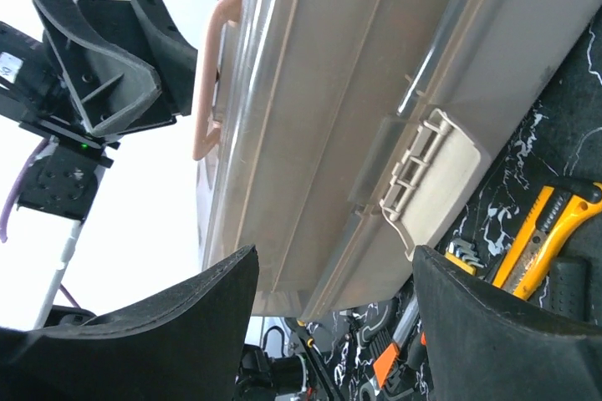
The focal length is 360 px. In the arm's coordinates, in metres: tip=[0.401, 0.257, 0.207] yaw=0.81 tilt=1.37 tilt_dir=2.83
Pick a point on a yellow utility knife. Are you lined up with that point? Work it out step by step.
Yellow utility knife: at (553, 230)
Where the gripper would land if it went straight down: (595, 257)
Offset right in the image: about -0.014 m
Offset up in the image: about 0.019 m
Image right, in the arm's axes = (cos(yaw), sin(yaw)) = (cos(0.81), sin(0.81)) = (0.689, 0.724)
Image up, in the arm's axes = (-sin(yaw), cos(yaw)) = (-0.724, 0.689)
Move = offset right * image right + offset up * image up = -0.014 * (0.689, 0.724) + 0.019 * (-0.724, 0.689) = (-0.023, 0.003) m
Target = tip + move = (0.401, 0.257) + (-0.023, 0.003) = (0.378, 0.260) m
Length of the move = sqrt((-0.023)^2 + 0.003^2) = 0.023 m
Lined up (within 0.02 m)? 0.023 >= 0.02, so no
